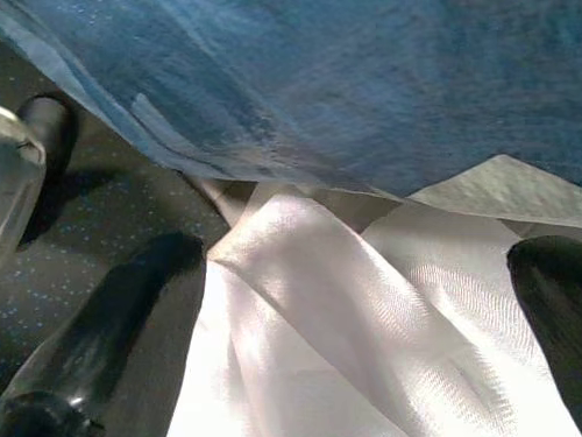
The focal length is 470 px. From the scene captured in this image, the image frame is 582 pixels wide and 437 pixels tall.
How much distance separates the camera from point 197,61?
0.411ft

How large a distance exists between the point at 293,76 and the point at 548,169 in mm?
58

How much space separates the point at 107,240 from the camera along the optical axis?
0.60 m

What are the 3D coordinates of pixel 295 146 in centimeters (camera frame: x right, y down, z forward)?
(0.1, -2.2, 14.2)

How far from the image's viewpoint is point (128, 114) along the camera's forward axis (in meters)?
0.23

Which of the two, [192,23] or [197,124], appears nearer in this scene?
[192,23]

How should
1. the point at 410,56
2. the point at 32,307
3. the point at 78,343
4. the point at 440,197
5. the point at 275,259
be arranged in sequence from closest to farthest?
1. the point at 78,343
2. the point at 410,56
3. the point at 440,197
4. the point at 275,259
5. the point at 32,307

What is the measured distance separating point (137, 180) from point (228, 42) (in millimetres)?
513

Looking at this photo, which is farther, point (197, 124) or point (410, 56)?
point (197, 124)

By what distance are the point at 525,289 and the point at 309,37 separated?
0.07 m

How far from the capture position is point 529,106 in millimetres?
82

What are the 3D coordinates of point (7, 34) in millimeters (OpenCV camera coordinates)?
(-169, -110, 276)

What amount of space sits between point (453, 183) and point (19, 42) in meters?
0.28

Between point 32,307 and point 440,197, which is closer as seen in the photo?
point 440,197

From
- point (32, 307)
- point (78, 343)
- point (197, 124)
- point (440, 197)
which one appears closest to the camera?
point (78, 343)

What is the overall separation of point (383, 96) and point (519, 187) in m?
0.04

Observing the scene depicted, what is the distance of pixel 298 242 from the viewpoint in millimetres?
246

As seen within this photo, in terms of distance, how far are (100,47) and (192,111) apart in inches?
1.43

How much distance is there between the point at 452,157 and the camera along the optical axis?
10.7 cm

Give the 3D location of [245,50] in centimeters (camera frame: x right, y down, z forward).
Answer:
(-1.1, -3.9, 10.8)

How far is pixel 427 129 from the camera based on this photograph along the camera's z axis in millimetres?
103

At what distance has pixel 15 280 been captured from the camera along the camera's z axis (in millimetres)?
578

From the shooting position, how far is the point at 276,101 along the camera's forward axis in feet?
0.40
